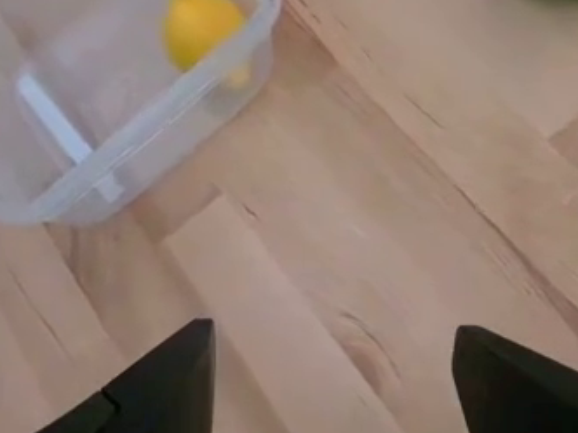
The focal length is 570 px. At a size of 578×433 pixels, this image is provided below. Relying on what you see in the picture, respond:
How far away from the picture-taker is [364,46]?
0.32 meters

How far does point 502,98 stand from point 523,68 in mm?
19

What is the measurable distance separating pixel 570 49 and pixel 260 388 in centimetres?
22.8

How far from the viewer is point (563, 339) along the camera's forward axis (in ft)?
0.81

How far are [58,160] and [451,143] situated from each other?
0.22 metres

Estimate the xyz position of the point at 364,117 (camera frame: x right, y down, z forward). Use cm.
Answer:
(3.9, -5.1, 30.2)

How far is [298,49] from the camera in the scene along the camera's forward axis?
324 mm

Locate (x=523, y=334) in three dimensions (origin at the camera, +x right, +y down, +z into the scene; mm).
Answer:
(104, 53, 250)

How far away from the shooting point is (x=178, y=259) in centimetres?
29.7

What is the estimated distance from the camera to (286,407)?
260mm

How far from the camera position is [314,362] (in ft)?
0.87

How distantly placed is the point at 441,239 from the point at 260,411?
11.9cm

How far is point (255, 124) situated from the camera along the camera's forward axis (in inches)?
12.35

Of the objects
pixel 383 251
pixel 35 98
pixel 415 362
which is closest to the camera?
pixel 415 362

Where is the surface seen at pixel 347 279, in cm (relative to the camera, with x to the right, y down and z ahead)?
(2.8, 3.1, 27.5)

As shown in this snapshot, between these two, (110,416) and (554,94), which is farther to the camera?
(554,94)

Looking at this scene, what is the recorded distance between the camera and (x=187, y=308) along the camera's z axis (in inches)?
11.29

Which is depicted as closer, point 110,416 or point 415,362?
point 110,416

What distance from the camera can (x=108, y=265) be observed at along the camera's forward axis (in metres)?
0.30

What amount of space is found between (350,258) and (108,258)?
131 mm

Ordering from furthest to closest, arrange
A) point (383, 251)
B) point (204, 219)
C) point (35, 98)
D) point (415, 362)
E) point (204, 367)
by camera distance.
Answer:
point (35, 98)
point (204, 219)
point (383, 251)
point (415, 362)
point (204, 367)

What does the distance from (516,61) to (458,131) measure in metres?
0.05
